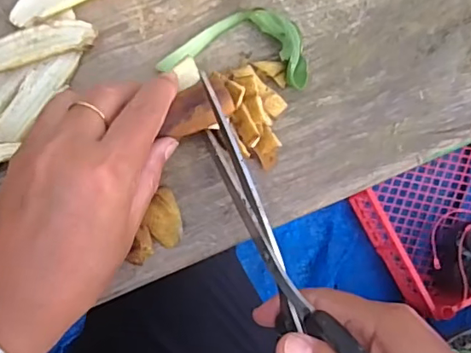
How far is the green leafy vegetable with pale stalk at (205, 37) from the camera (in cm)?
30.3
